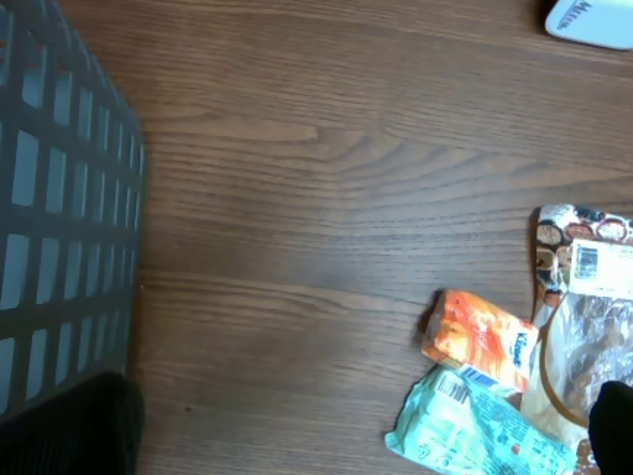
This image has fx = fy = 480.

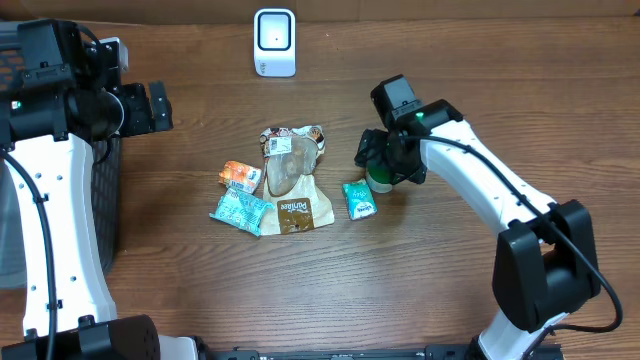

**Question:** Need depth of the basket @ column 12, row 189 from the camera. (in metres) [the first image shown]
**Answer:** 0.178

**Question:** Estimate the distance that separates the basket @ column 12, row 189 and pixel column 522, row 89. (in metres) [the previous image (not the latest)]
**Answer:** 0.349

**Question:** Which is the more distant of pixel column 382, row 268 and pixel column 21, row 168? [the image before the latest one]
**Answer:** pixel column 382, row 268

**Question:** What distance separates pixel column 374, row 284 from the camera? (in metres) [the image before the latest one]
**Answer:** 0.360

